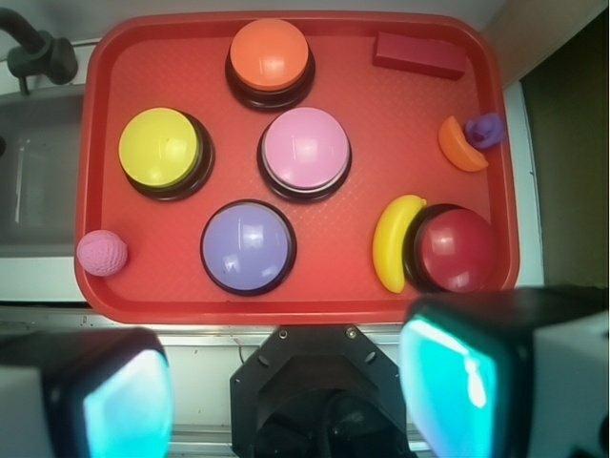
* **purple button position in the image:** <248, 246>
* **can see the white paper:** no
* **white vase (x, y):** no white vase visible
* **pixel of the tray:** <381, 105>
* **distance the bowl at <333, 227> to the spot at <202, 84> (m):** bowl not found
